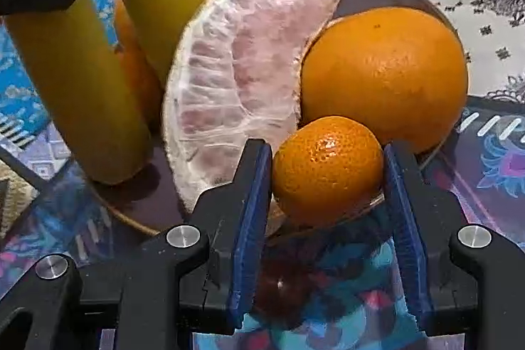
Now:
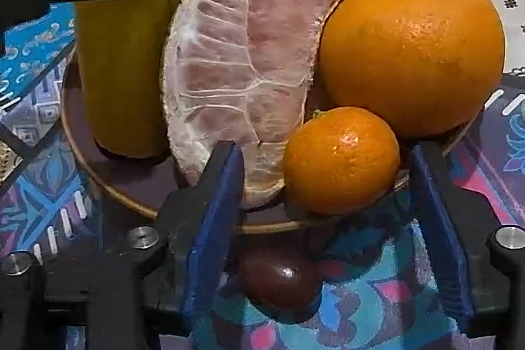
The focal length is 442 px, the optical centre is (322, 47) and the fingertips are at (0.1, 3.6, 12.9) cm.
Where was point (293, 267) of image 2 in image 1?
[284, 279]
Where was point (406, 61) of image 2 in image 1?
[376, 92]
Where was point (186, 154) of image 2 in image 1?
[190, 192]
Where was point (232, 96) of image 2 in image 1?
[228, 134]
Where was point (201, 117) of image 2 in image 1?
[201, 156]
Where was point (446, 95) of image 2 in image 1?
[414, 121]
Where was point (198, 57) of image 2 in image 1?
[193, 104]
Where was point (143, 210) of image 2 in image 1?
[152, 233]
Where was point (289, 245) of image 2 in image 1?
[282, 258]
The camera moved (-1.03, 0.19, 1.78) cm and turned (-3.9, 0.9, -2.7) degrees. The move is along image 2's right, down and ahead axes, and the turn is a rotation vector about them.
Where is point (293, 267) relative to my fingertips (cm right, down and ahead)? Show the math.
Match in image 1: (284, 279)
Lens distortion: too large to triangulate
Estimated depth ≈ 11.9 cm
Right of the camera ≈ -0.9 cm
Down from the camera ≈ 6.5 cm
Offset = (right, down, depth) − fingertips = (-0.9, 6.5, 11.9) − (0.1, 3.6, 12.9) = (-1.0, 2.9, -1.0) cm
Between the fingers? no
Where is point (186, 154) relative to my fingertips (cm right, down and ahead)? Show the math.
Match in image 1: (190, 192)
Lens distortion: too large to triangulate
Estimated depth ≈ 12.7 cm
Right of the camera ≈ -4.1 cm
Down from the camera ≈ 3.2 cm
Offset = (right, down, depth) − fingertips = (-4.1, 3.2, 12.7) − (0.1, 3.6, 12.9) = (-4.2, -0.4, -0.2) cm
Between the fingers? maybe
